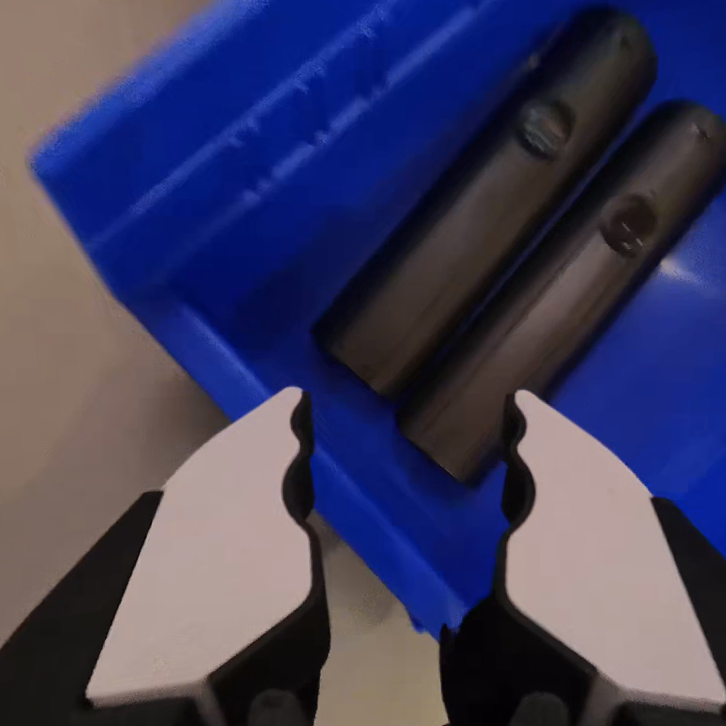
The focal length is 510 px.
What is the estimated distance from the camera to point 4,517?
204mm

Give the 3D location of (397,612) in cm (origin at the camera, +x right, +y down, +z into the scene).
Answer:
(1.5, 10.4, 19.8)

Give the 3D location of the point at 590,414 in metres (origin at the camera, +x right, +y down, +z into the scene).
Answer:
(0.099, 0.024, 0.210)

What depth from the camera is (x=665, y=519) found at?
8.0 cm

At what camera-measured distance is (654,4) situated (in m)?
0.234

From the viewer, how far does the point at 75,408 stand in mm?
210

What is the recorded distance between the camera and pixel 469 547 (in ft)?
0.659

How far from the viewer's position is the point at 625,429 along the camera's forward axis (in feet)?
0.689

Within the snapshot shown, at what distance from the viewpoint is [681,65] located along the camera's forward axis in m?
0.231

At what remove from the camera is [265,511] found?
86mm

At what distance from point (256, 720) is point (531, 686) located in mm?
37

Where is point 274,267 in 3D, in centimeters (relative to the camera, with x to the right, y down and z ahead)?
(-3.3, -3.5, 21.0)

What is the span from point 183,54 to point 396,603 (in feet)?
0.616

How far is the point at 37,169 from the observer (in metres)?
0.117

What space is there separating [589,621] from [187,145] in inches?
5.28
